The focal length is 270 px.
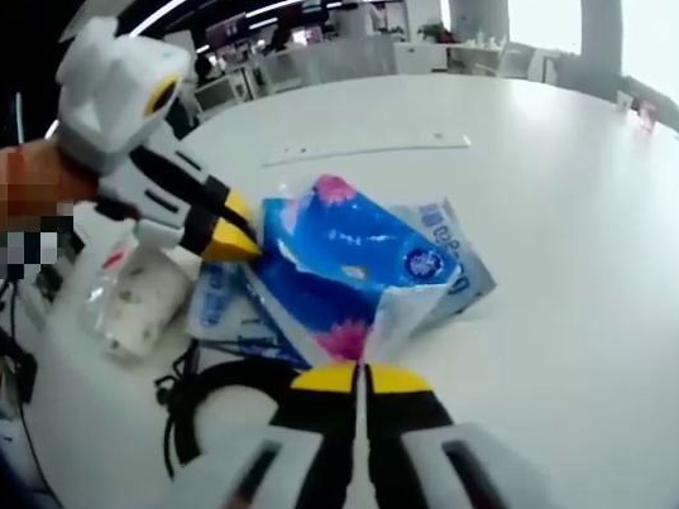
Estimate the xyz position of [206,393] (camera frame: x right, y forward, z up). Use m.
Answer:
(-0.091, 0.145, -0.094)

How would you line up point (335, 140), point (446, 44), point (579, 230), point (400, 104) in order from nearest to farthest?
point (579, 230), point (335, 140), point (400, 104), point (446, 44)

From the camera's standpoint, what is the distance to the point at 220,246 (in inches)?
6.47

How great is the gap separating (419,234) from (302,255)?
0.246ft

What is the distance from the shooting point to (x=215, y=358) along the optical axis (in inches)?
6.62

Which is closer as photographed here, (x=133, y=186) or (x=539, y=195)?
(x=133, y=186)

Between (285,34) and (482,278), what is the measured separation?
314.9 centimetres

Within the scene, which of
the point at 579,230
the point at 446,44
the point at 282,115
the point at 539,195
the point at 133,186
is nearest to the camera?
the point at 133,186

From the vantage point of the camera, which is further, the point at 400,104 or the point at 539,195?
the point at 400,104

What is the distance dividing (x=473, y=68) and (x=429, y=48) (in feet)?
1.860

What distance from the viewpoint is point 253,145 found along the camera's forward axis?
1.458 feet

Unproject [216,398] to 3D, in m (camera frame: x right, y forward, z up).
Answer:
(-0.086, 0.148, -0.099)

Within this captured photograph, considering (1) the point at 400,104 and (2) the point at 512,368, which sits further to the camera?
(1) the point at 400,104

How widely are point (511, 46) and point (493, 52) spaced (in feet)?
1.444

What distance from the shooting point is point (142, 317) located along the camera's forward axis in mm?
159

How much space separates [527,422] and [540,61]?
2966 millimetres

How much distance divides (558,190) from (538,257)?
0.122 meters

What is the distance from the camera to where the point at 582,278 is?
0.144 metres

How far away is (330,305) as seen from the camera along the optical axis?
6.10 inches

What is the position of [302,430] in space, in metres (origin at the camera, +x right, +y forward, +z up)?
(-0.011, 0.060, -0.047)

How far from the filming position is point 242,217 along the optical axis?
0.617 ft

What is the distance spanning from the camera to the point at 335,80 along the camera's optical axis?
1.014 meters

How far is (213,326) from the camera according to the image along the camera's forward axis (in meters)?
0.176
